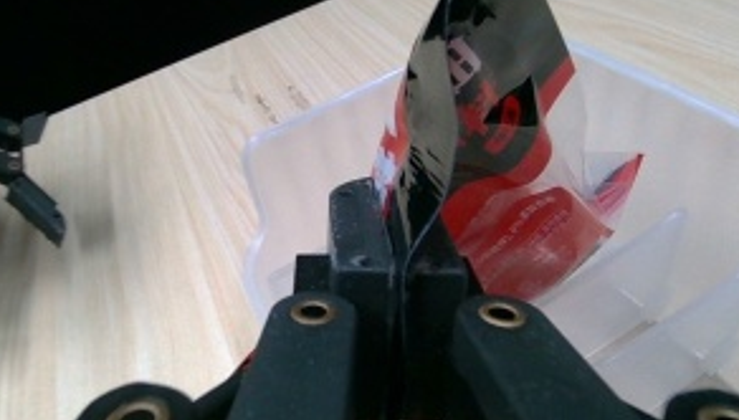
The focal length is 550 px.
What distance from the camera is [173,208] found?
32.5 centimetres

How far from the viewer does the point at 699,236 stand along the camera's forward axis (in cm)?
18.6

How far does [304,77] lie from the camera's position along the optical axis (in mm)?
405

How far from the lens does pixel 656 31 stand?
367 mm

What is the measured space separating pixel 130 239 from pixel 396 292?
0.896 feet

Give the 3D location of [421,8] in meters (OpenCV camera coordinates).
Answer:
(0.042, -0.165, 0.448)

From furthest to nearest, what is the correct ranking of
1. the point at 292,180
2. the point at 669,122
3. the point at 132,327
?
the point at 132,327, the point at 292,180, the point at 669,122

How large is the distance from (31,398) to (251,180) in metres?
0.155

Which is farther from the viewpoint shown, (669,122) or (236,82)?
(236,82)

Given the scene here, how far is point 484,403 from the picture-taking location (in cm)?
6.3

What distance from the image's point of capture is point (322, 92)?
38.5 centimetres

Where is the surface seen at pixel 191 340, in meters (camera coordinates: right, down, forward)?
(-0.084, 0.061, 0.254)

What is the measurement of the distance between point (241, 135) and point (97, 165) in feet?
0.355

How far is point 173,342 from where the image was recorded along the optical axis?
25.5 centimetres

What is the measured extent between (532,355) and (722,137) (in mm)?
137

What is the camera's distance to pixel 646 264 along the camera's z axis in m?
0.195

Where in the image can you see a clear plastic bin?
[722,193]

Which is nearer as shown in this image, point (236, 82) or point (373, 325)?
point (373, 325)
